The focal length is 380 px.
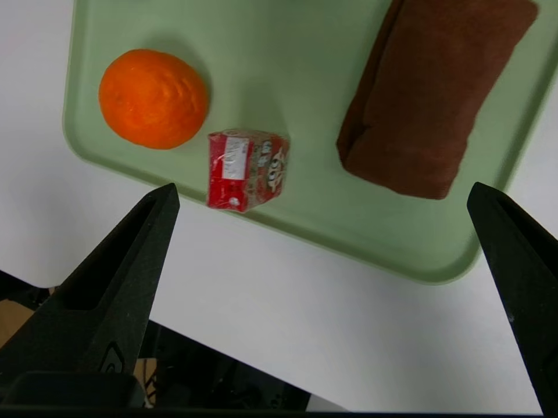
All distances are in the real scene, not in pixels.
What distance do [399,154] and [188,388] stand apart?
384 millimetres

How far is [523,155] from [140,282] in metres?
0.265

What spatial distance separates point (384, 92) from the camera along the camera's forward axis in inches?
8.85

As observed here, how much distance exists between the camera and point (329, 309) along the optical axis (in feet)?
1.061

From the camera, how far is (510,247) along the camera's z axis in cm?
9.1

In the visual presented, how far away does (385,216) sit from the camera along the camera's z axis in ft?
0.962

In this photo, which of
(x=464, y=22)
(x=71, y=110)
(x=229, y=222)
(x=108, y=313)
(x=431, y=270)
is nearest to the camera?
(x=108, y=313)

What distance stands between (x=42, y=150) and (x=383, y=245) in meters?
0.353

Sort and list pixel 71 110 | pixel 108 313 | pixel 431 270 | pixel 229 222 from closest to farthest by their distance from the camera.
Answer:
pixel 108 313 < pixel 431 270 < pixel 229 222 < pixel 71 110

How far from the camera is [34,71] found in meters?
0.380

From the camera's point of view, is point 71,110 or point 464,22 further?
point 71,110

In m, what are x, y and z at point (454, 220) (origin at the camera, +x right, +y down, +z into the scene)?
(0.132, 0.009, 0.278)

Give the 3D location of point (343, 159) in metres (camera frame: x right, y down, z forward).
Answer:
(0.047, -0.035, 0.271)

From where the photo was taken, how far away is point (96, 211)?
38.6cm

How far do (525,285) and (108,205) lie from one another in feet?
1.218

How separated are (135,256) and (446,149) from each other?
203 millimetres

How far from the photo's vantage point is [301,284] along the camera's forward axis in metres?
0.328

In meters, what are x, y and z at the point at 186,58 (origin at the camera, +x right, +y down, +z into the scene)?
(-0.079, -0.129, 0.324)

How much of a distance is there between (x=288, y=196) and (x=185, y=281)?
13.7 cm

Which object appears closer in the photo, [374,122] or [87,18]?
[374,122]

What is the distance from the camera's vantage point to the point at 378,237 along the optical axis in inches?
11.74

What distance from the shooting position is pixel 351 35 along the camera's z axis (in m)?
0.278

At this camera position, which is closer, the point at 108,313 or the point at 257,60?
the point at 108,313
